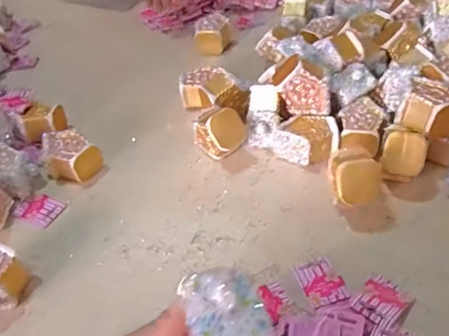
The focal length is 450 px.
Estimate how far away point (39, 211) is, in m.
0.626
